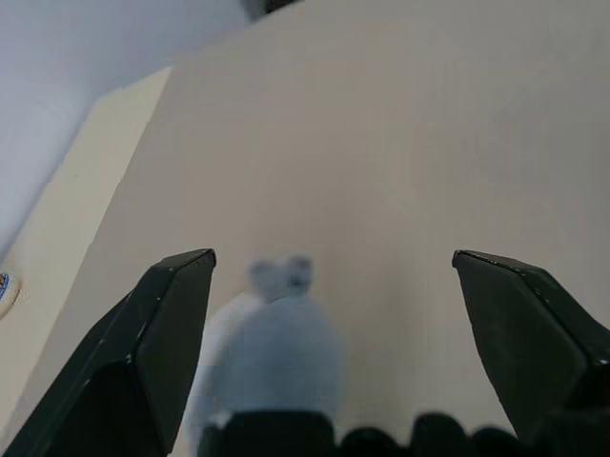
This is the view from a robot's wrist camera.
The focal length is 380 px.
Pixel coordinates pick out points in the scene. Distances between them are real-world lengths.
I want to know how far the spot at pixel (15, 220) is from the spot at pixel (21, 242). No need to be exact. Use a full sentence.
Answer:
As the crow flies, the spot at pixel (15, 220) to the spot at pixel (21, 242) is 3 inches.
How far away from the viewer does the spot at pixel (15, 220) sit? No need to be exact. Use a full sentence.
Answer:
The range from the camera to the spot at pixel (15, 220) is 20 inches.
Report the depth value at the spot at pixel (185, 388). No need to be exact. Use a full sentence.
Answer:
Measured from the camera, the spot at pixel (185, 388) is 3 inches away.
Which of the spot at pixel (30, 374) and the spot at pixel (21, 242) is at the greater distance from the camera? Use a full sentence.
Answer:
When the spot at pixel (30, 374) and the spot at pixel (21, 242) are compared by camera distance, the farther is the spot at pixel (21, 242).
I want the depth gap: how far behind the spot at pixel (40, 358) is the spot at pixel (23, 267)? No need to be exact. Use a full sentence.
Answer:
Subtracting the depth of the spot at pixel (40, 358) from that of the spot at pixel (23, 267) gives 6 inches.
